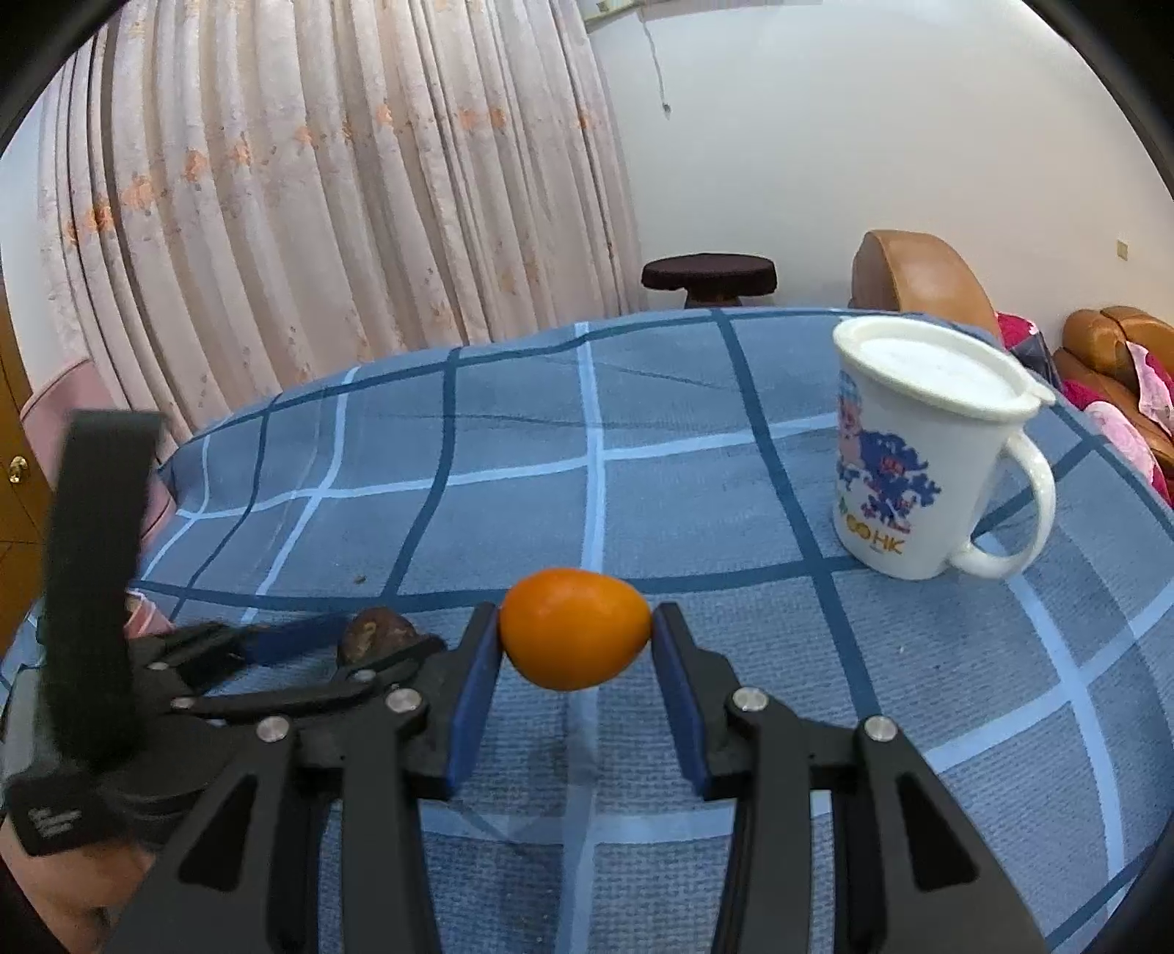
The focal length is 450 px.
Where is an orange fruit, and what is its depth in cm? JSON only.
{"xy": [572, 627], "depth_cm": 10.8}
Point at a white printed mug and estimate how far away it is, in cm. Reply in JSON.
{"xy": [931, 402], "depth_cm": 11.3}
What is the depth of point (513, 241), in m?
1.532
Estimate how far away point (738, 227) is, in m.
1.914
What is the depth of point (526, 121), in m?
1.397
